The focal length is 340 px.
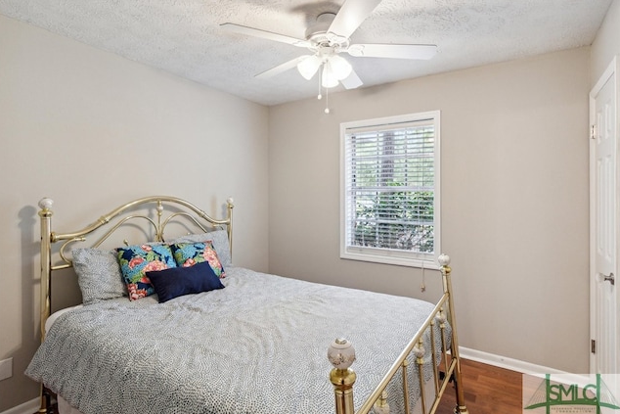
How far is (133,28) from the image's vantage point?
2330mm

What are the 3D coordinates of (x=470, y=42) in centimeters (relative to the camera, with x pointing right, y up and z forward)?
(118, 120, 251)

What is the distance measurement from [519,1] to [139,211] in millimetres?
3075

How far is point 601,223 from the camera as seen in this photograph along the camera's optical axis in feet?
7.55

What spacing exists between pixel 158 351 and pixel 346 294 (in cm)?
134

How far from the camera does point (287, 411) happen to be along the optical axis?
45.8 inches

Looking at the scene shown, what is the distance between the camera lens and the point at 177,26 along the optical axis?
229cm

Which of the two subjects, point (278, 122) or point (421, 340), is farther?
point (278, 122)

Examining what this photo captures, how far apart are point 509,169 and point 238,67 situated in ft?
8.05

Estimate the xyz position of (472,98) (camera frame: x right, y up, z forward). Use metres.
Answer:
(1.42, 0.94, 2.98)

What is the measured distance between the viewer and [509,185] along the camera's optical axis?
2836 millimetres

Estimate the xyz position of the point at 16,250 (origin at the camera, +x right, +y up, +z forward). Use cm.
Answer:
(-190, -28, 222)

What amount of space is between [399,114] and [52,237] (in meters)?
2.99

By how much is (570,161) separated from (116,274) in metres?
3.43

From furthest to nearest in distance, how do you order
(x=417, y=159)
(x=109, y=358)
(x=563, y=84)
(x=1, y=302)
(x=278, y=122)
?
(x=278, y=122), (x=417, y=159), (x=563, y=84), (x=1, y=302), (x=109, y=358)

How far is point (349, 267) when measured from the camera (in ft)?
12.0

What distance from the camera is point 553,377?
105 inches

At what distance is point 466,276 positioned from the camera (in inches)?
120

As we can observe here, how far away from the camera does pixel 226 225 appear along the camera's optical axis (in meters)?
3.59

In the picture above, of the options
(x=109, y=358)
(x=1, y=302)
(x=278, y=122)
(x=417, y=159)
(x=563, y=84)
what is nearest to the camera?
(x=109, y=358)

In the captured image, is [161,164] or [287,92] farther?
[287,92]

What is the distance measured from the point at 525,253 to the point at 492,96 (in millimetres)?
1337
